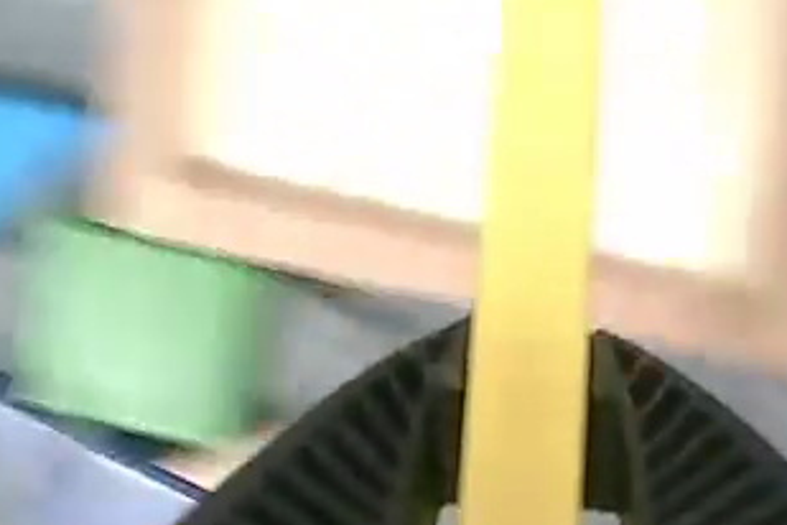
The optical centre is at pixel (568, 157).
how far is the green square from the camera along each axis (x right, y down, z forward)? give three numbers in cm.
(-7.7, 3.1, 20.9)
